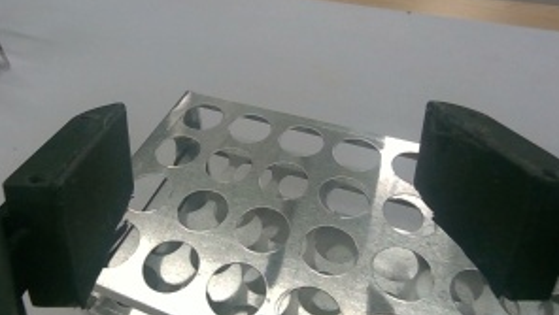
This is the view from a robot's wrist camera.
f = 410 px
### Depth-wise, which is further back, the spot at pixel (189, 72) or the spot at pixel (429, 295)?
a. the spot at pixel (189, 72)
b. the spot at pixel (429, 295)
a

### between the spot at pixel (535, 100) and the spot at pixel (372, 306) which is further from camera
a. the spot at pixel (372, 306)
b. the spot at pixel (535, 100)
b

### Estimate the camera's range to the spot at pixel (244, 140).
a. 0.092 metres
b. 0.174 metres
b

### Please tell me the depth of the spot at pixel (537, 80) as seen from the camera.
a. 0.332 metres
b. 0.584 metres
a

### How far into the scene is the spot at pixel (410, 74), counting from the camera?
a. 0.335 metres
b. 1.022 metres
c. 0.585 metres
a

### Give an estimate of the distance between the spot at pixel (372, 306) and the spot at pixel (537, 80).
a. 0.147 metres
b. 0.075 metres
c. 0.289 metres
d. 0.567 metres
c

